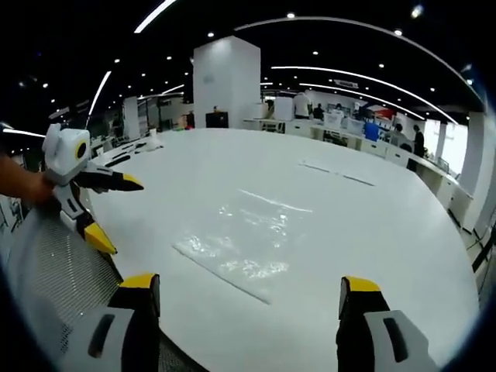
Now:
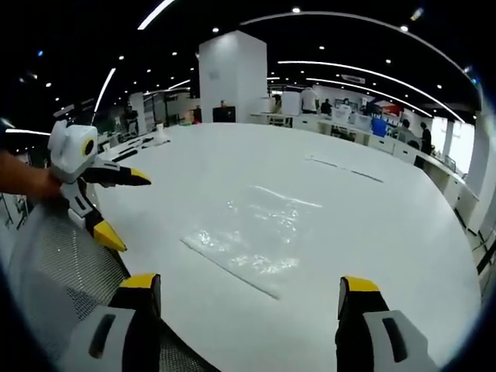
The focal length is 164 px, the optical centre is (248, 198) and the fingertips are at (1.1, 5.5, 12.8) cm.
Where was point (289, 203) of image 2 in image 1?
[280, 209]
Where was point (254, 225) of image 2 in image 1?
[245, 230]
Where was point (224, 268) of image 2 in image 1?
[214, 273]
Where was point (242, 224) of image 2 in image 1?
[233, 229]
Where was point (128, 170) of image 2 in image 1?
[120, 175]
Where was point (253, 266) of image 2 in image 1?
[242, 271]
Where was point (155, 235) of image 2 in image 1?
[147, 240]
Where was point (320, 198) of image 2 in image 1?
[312, 201]
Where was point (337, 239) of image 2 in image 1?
[328, 243]
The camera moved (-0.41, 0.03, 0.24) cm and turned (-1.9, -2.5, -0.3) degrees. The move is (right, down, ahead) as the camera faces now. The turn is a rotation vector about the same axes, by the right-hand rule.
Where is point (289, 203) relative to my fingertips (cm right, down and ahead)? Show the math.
In image 1: (280, 209)
Lens distortion: small
With the camera's turn undone = (280, 209) rotated by (1.9, 2.5, 0.3) degrees = (287, 204)
Disparity in x = 287 - 289 = -2 px, too small to triangulate
Depth by eye ≈ 31.6 cm
Right of the camera ≈ 8.1 cm
Down from the camera ≈ 1.0 cm
Offset = (right, down, depth) - fingertips = (8.1, 1.0, 31.6) - (1.1, 5.5, 12.8) = (7.0, -4.5, 18.8) cm
Between the fingers? no
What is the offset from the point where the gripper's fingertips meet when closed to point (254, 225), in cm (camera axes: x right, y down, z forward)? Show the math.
In image 1: (245, 230)
Lens distortion: small
With the camera's turn undone = (245, 230) rotated by (1.9, 2.5, 0.3) degrees = (252, 224)
Disparity in x = 252 - 254 = -2 px, too small to triangulate
Depth by eye ≈ 26.5 cm
Right of the camera = (x - centre x) × depth / focal length = (254 - 248) × 26.5 / 164 = 1.0 cm
Down from the camera = (y - centre y) × depth / focal length = (225 - 198) × 26.5 / 164 = 4.4 cm
Offset = (right, down, depth) - fingertips = (1.0, 4.4, 26.5) - (1.1, 5.5, 12.8) = (-0.1, -1.1, 13.7) cm
Between the fingers? no
